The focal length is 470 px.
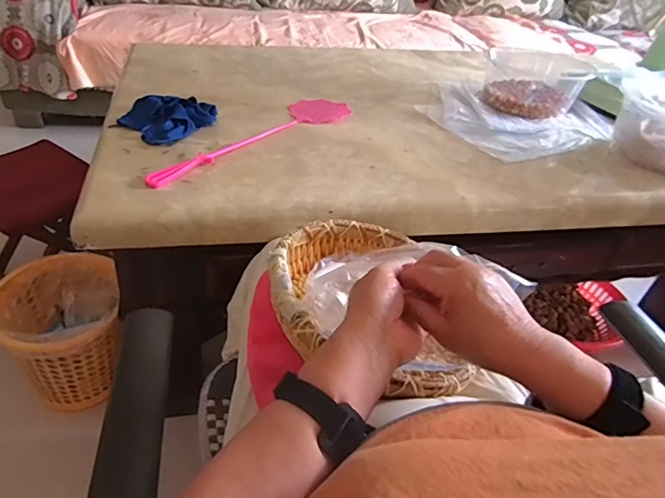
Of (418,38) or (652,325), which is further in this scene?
(418,38)

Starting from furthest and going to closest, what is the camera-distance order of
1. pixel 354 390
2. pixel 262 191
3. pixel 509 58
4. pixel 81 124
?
pixel 81 124 > pixel 509 58 > pixel 262 191 > pixel 354 390

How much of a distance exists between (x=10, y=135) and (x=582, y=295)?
202.5 centimetres

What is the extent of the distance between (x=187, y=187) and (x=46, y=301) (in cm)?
48.1

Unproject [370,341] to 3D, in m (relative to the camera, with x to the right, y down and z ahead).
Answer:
(0.028, 0.072, 0.383)

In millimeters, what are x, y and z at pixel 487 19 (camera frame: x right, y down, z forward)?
(757, -1140, 2400)

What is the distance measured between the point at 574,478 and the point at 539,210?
641 millimetres

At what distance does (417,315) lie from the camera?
433mm

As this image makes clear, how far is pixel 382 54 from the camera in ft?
4.65

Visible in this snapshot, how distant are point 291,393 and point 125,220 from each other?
396 millimetres

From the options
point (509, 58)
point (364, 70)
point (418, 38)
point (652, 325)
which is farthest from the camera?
point (418, 38)

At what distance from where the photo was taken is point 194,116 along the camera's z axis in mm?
846

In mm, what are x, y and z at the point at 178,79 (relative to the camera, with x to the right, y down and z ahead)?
(-363, -400, 1058)

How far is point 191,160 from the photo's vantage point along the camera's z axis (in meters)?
0.74

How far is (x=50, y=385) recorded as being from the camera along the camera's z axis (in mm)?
823

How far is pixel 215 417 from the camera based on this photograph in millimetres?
590

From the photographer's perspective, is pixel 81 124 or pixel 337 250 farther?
pixel 81 124

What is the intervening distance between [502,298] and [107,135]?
709mm

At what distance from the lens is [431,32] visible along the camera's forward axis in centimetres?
205.7

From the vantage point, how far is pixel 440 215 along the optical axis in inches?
30.90

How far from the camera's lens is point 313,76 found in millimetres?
1199

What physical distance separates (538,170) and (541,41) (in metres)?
1.63

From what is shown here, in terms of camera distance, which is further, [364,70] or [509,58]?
[509,58]
